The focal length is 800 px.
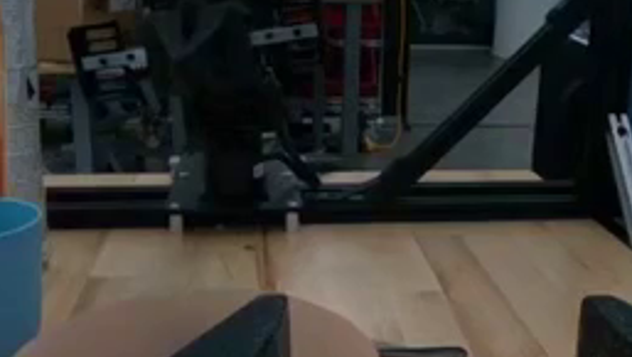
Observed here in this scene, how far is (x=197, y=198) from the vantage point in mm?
771

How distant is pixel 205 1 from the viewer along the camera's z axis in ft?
1.964

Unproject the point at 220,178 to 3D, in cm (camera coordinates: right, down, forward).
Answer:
(-8.9, 0.0, 76.2)

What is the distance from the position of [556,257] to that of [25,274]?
1.457ft

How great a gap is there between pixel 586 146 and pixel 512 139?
3.870 metres

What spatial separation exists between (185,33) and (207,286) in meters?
0.197

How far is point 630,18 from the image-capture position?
74.5 cm

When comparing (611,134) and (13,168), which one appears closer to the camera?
(13,168)

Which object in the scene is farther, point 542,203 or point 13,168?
point 542,203

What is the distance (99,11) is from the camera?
2746 millimetres

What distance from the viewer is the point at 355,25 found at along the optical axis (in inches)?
110.38

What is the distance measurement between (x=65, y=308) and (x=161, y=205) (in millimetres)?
202

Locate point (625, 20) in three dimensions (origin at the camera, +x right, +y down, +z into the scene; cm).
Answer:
(29.6, -15.0, 74.3)

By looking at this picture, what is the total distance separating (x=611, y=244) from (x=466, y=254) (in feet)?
0.486

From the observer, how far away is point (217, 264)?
0.680 meters

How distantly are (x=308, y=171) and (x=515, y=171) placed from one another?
0.272 m

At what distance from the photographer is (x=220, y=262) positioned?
0.686 metres

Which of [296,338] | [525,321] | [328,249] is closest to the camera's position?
[296,338]

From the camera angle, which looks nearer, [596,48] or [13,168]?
[13,168]

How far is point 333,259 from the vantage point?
0.686 metres

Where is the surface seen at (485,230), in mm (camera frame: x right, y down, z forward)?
(166, 50, 767)

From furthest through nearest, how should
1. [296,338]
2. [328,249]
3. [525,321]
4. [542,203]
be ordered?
[542,203], [328,249], [525,321], [296,338]

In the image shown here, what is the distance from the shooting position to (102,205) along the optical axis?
2.560ft
